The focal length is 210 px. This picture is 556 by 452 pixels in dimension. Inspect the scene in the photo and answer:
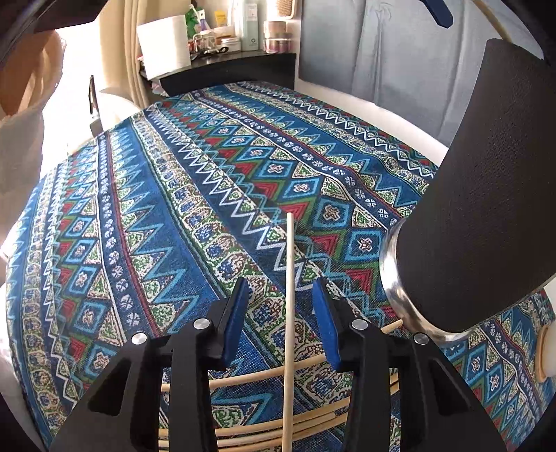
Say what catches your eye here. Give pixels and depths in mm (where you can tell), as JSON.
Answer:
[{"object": "dark shelf", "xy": [226, 66], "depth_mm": 358}, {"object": "patterned tablecloth", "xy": [174, 209], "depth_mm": 168}, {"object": "paper roll", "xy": [165, 42]}, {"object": "holder", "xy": [487, 209]}]

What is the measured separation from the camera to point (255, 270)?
135 mm

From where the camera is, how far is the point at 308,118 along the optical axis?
0.278m

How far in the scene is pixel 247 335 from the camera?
0.112 m

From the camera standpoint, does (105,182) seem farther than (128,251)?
Yes

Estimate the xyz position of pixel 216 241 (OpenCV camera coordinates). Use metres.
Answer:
(-0.043, 0.007, 0.148)

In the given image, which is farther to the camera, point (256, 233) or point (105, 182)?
point (105, 182)

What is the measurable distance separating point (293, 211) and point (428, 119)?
33.2 cm

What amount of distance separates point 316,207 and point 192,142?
175 millimetres

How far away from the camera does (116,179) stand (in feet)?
0.639

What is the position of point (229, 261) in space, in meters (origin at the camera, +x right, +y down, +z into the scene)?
(-0.031, 0.020, 0.139)

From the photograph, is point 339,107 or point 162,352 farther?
point 339,107

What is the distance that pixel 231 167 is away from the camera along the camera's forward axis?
199mm

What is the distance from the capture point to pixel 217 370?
0.205 feet

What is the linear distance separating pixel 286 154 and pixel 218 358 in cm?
20.1

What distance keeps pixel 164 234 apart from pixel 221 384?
0.117 m

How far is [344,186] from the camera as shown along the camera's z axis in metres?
0.183

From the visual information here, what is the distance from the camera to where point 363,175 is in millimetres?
197
